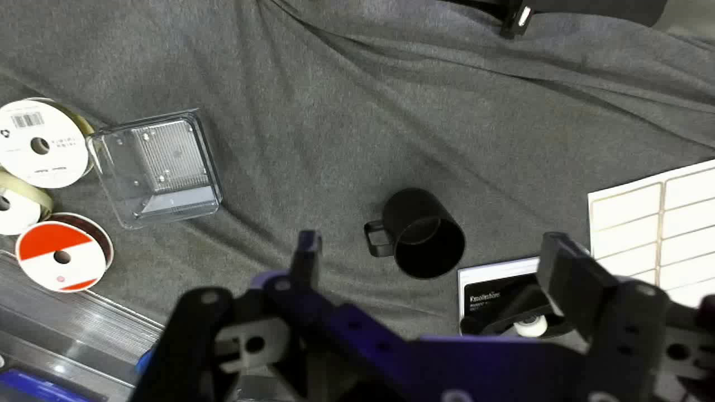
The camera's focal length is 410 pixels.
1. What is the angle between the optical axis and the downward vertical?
25 deg
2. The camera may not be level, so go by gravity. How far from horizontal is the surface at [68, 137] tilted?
2 deg
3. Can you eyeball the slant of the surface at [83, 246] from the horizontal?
3 deg
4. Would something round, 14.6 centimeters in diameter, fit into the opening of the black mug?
no
